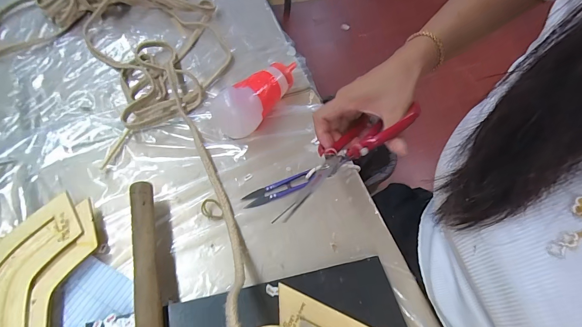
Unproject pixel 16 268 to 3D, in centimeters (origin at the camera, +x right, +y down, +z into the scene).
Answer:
(-27.8, 10.7, 31.6)

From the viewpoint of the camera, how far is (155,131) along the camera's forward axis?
441 millimetres

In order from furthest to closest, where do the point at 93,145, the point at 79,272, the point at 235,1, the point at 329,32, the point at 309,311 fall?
the point at 329,32 > the point at 235,1 > the point at 93,145 > the point at 79,272 > the point at 309,311

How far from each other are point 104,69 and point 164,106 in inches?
6.24

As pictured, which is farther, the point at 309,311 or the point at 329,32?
the point at 329,32

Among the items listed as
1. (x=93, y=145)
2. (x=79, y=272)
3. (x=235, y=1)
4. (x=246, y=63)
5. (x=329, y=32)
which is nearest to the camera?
(x=79, y=272)

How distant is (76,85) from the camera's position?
1.571 feet

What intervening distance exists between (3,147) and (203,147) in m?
0.264

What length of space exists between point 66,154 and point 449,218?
457mm

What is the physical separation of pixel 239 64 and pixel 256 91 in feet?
0.421

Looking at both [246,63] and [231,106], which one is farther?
[246,63]

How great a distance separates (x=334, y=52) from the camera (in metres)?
1.722

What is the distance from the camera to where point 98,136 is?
0.429 metres

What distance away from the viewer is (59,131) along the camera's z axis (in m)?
0.424

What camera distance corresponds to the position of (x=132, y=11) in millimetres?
575

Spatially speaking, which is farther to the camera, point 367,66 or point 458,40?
point 367,66

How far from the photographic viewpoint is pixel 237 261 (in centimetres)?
31.7

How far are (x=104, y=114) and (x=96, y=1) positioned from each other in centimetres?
24.2

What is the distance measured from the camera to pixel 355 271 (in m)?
0.332

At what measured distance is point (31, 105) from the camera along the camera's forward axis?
45.3 centimetres

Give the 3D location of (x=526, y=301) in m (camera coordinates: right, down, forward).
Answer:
(0.148, 0.087, 0.197)

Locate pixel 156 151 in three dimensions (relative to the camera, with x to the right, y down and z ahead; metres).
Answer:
(-0.181, -0.017, 0.420)

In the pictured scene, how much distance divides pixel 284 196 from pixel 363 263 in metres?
0.123
